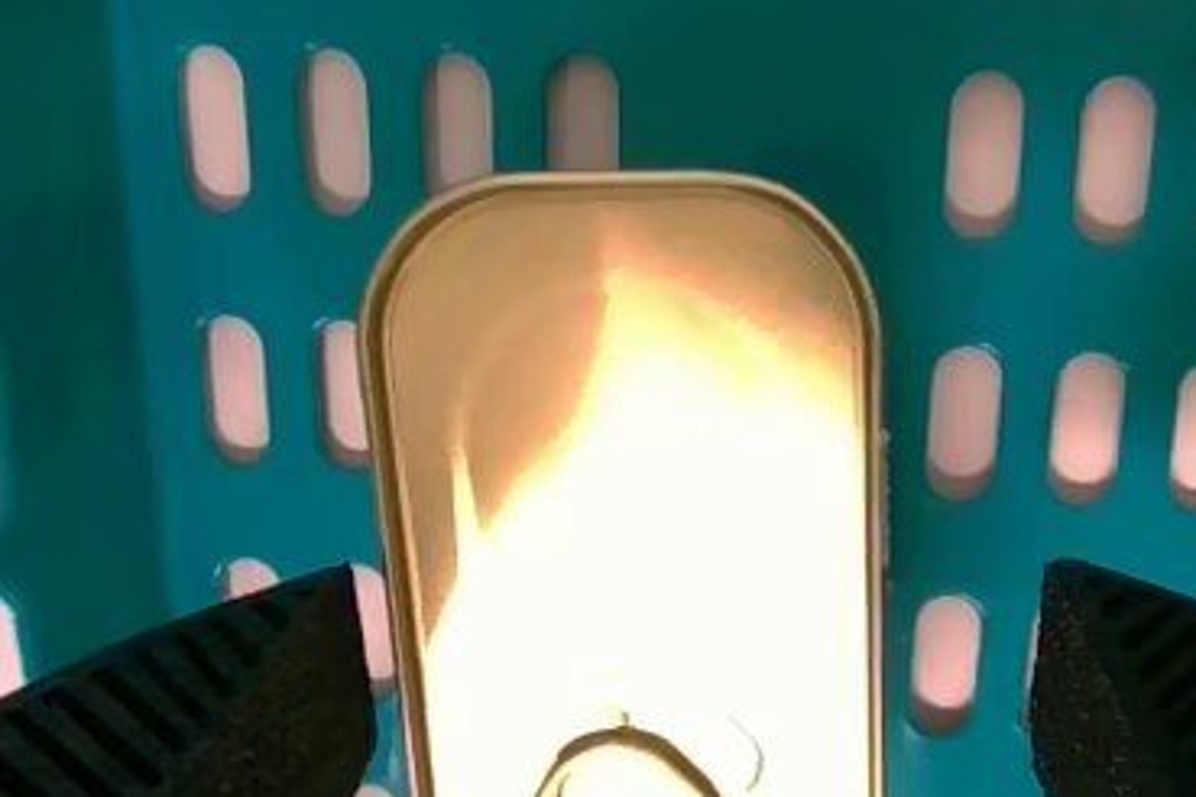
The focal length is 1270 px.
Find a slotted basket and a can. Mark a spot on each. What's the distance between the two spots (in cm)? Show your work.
Slotted basket: pixel (1165, 24), depth ≈ 17.2 cm
Can: pixel (633, 562), depth ≈ 14.6 cm
Gap across the image ≈ 10.2 cm
Depth gap = 17.2 − 14.6 = 2.6 cm
Straight-line distance = √(gap across the image² + depth gap²) = √(10.2² + 2.6²) = 10.5 cm
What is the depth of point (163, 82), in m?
0.178
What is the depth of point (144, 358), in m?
0.190
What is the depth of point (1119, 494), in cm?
19.0
